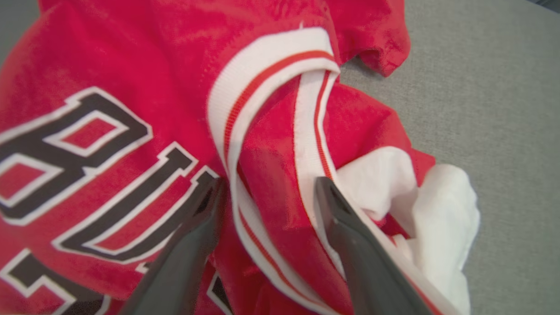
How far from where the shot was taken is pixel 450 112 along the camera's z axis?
6.88 inches

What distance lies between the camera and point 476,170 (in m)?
0.167

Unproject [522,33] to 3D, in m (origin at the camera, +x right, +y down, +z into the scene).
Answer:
(0.241, -0.124, 0.214)

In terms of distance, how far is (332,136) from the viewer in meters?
0.125

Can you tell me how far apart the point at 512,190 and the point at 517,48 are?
5.61 inches

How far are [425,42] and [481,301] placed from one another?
0.668 ft

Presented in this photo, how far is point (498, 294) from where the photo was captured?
0.152 m

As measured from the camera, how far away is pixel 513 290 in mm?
154

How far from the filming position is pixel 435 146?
0.166 metres

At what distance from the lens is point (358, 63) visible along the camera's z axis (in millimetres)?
172

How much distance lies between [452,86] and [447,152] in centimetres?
5.8

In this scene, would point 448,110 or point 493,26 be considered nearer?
point 448,110

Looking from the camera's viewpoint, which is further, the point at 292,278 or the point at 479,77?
the point at 479,77

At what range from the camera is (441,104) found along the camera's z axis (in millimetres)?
175

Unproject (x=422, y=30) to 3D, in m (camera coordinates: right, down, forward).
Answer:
(0.121, -0.108, 0.191)

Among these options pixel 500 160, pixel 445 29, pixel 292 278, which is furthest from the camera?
pixel 445 29

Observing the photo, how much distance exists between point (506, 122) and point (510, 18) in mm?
124
